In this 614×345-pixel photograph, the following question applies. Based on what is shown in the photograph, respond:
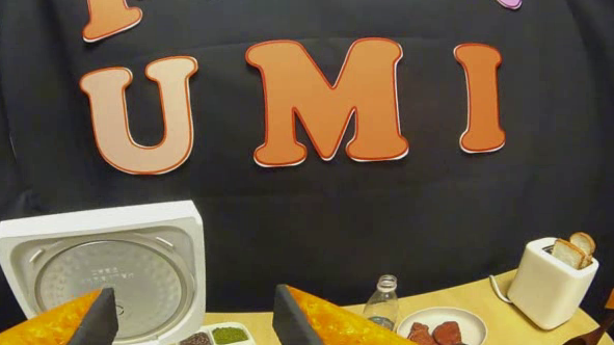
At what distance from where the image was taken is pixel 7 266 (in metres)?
0.236

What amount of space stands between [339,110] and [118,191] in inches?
24.44

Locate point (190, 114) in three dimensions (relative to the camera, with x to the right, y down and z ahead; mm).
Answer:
(-273, -158, 745)

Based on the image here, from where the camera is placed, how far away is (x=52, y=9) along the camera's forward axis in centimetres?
66.5

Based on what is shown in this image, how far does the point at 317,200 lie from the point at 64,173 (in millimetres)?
722

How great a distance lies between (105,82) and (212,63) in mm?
303

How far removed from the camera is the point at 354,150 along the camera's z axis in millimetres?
782

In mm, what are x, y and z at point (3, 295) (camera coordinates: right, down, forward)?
(-788, 420, 569)

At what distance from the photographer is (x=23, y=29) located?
660 millimetres

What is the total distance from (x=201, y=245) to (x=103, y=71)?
2.257ft

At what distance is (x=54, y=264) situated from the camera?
26.8 centimetres

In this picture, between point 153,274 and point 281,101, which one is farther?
point 281,101

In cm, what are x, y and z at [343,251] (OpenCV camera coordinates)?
(10.1, 22.5, 82.6)

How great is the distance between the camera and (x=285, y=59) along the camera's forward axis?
2.394 ft

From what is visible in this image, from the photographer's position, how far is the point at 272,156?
76.9 centimetres

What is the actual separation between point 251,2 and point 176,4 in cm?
19.8

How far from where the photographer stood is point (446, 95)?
78.3 centimetres

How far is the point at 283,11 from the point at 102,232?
2.264 ft

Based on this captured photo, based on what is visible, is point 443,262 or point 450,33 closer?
point 450,33

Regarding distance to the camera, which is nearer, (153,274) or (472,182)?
(153,274)

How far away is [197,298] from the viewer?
0.361m
